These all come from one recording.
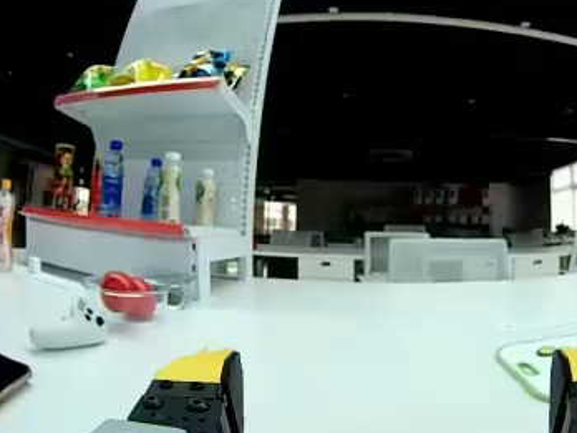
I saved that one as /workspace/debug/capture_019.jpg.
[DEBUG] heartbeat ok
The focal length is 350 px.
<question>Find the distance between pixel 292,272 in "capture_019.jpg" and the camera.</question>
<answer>Around 113.7 inches</answer>
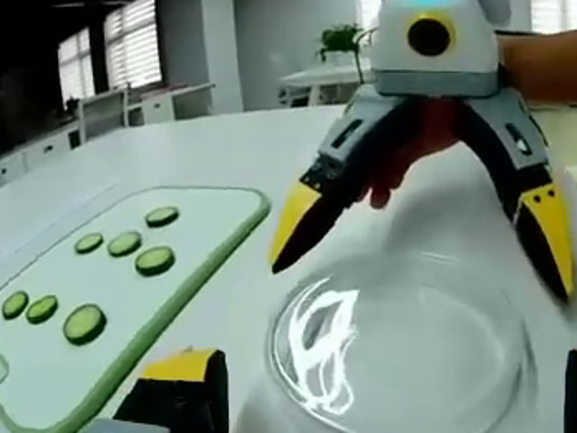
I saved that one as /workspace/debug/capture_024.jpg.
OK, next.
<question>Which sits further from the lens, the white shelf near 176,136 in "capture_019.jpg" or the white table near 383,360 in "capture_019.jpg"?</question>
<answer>The white shelf</answer>
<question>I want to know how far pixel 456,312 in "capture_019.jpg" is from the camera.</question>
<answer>Around 25.5 inches</answer>
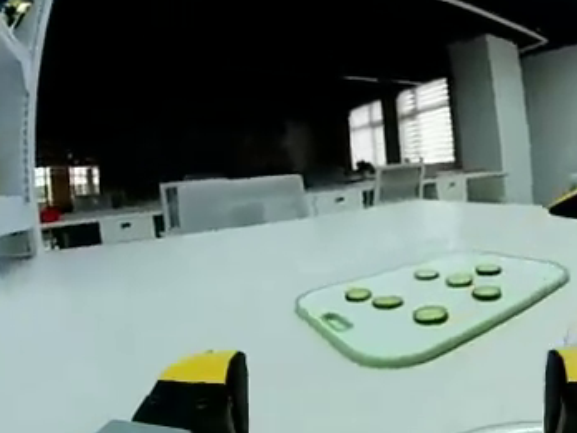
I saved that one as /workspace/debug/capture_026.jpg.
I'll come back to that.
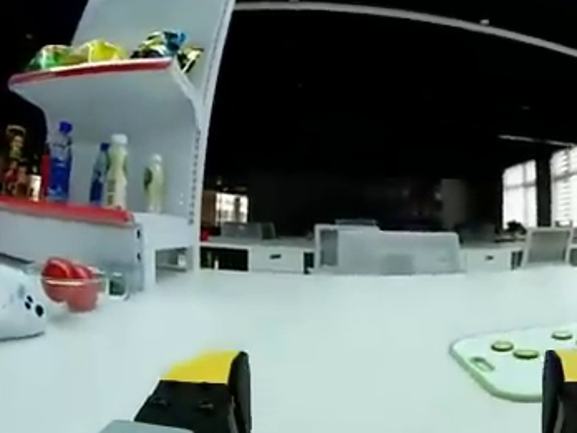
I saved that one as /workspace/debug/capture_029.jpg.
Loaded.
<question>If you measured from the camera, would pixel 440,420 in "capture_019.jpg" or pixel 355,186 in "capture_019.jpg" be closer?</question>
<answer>Pixel 440,420 in "capture_019.jpg"</answer>
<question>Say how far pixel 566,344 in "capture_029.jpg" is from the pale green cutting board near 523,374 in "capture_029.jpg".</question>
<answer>Around 4.4 inches</answer>
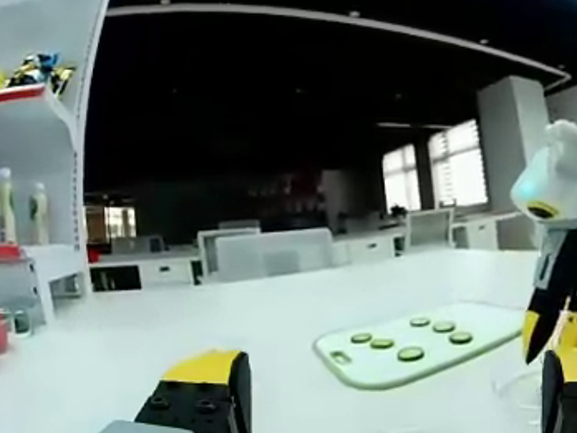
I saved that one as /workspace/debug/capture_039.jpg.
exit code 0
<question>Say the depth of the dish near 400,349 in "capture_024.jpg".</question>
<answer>Around 5.5 inches</answer>
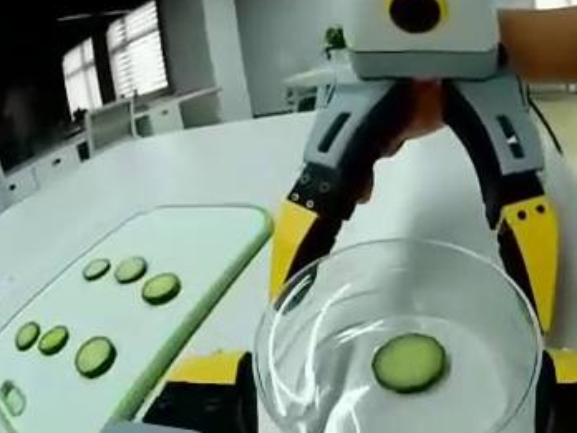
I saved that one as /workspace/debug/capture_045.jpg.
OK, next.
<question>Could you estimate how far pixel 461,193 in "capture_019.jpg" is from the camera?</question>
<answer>Around 168.2 inches</answer>
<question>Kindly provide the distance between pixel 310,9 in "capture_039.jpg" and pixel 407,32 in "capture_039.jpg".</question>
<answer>Around 38.8 inches</answer>
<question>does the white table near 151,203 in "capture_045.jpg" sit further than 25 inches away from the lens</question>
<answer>No</answer>
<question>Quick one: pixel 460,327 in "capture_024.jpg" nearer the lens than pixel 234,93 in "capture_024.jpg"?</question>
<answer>Yes</answer>
